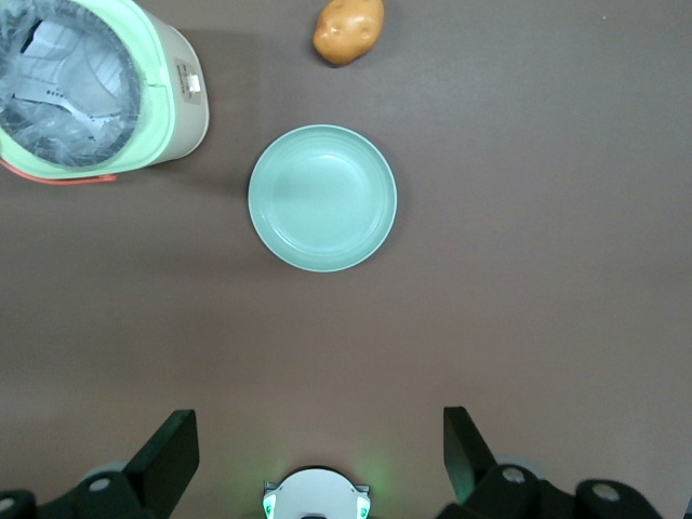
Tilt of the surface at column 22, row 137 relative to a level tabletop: 4 degrees
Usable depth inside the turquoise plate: 14 mm
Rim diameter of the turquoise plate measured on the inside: 182 mm
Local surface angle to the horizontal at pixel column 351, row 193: 2 degrees
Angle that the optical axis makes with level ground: 73 degrees
